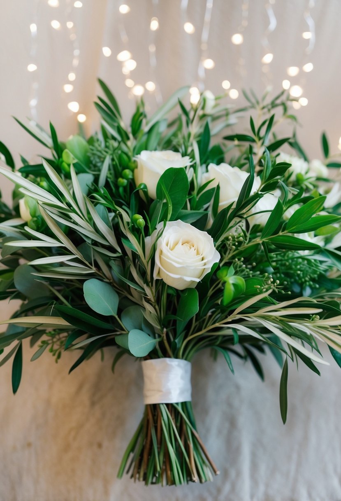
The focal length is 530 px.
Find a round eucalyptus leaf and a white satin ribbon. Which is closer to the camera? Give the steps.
Round eucalyptus leaf: at (101, 297), depth: about 48.1 cm
White satin ribbon: at (166, 380), depth: about 54.6 cm
Comparison: 48.1 < 54.6
Answer: round eucalyptus leaf
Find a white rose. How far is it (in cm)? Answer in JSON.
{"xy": [182, 254], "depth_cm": 45.7}
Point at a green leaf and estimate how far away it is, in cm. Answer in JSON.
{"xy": [283, 392], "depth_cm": 49.6}
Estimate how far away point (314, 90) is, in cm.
72.3
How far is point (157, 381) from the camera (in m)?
0.55
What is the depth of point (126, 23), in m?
0.75
